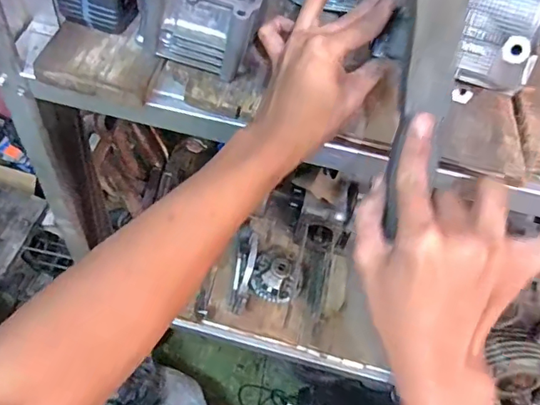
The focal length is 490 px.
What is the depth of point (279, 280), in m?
0.931
